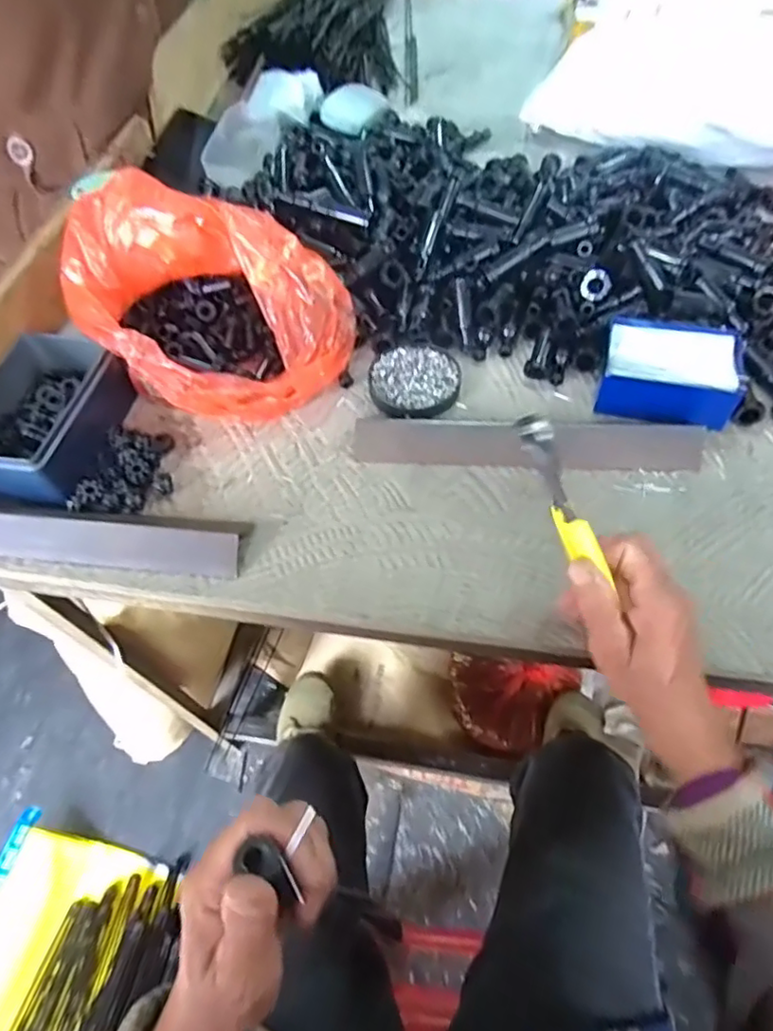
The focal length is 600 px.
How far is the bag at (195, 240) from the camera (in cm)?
52.8
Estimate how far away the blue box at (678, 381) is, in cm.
51.3
